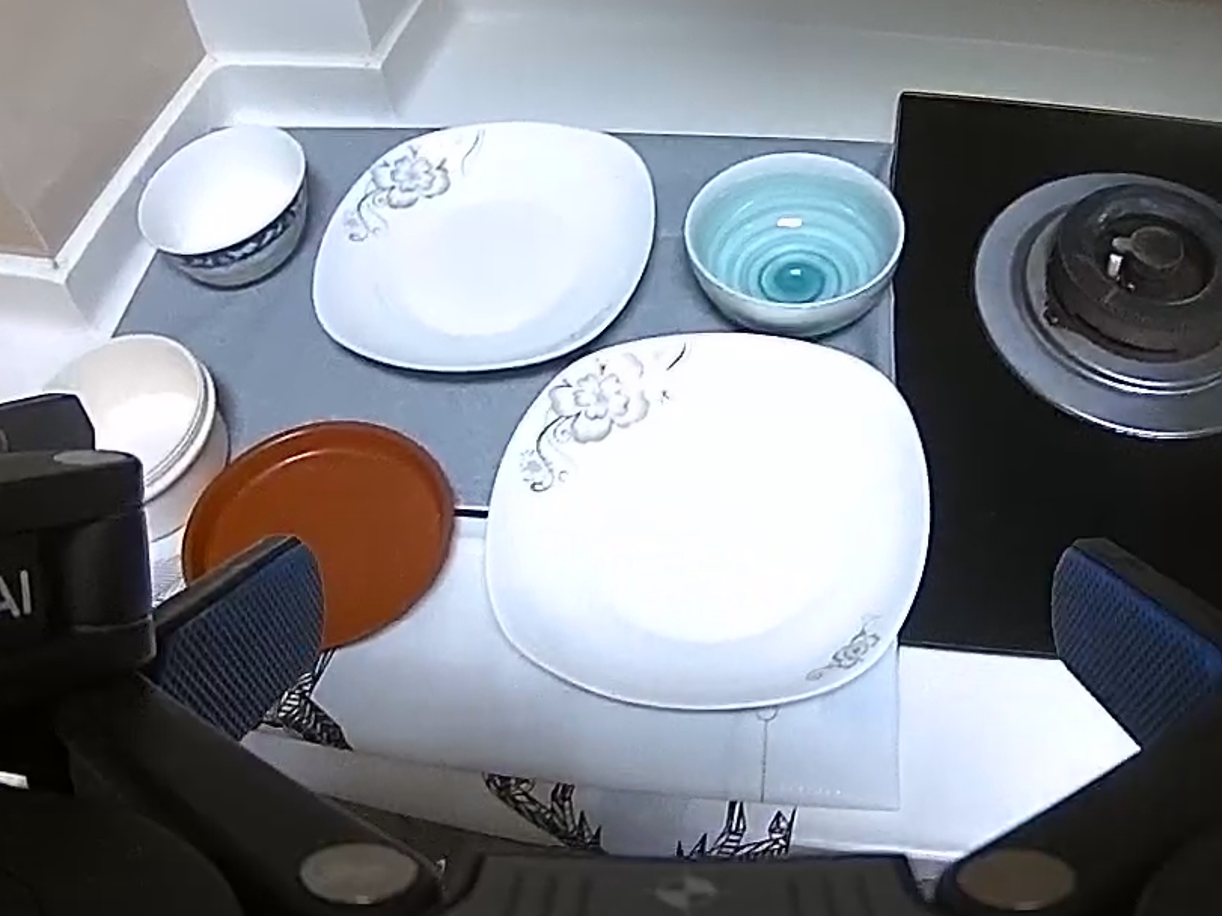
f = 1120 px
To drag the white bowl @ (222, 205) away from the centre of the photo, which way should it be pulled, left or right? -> left
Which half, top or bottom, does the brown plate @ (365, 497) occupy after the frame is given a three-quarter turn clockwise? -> bottom
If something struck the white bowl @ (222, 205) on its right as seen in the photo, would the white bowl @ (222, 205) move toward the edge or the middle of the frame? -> the edge
